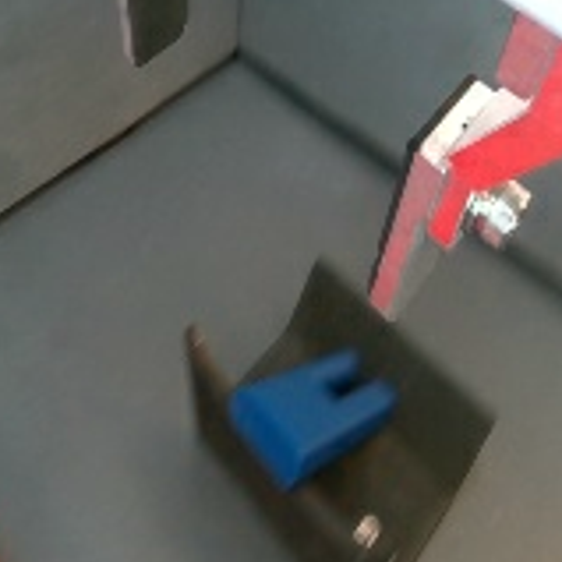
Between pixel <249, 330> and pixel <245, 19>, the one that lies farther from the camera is pixel <245, 19>.
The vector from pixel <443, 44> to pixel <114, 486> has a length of 33.1 centimetres.
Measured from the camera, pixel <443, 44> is 42.5 centimetres away.
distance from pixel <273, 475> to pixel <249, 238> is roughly 17.3 centimetres
